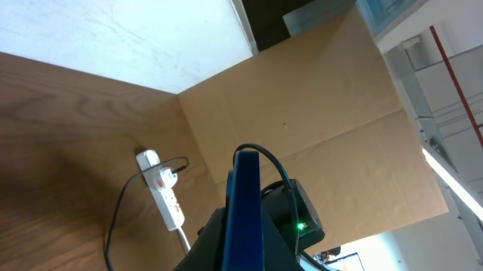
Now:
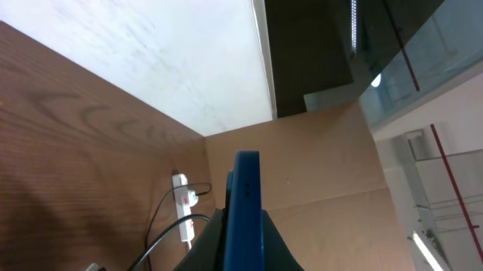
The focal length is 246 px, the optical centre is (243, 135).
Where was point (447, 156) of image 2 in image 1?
[450, 58]
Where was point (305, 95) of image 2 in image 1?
[284, 17]
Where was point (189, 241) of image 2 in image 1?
[179, 228]
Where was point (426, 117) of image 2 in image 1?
[427, 18]
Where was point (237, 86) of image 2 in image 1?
[186, 11]
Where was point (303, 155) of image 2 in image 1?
[298, 91]
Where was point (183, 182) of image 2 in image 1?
[153, 161]
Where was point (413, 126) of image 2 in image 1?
[412, 33]
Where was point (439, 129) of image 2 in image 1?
[440, 30]
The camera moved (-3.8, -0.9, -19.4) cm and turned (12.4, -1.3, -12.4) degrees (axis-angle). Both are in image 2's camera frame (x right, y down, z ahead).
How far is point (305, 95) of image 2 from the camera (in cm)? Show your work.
Match in image 1: (284, 17)
Lens distortion: small
Corrected for the turn = (284, 17) rotated by (-12.4, 1.3, 12.4) degrees = (304, 87)
Parallax in y = 87 - 95 = -8 px, too small to triangulate
Depth: about 114.8 cm
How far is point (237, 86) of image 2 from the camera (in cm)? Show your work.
Match in image 1: (186, 11)
Lens distortion: small
Corrected for the turn = (186, 11) rotated by (-12.4, 1.3, 12.4) degrees = (216, 64)
Parallax in y = 64 - 86 = -22 px
Pixels from centre = 64 - 135 = -71 px
Depth = (focal length * move down - pixels from centre * move ahead) / parallax = (246 * (-0.9) - (-71) * (-19.4)) / (-22) = (-221.4 - 1377.4) / (-22) = -1598.8 / (-22) = 72.7 cm
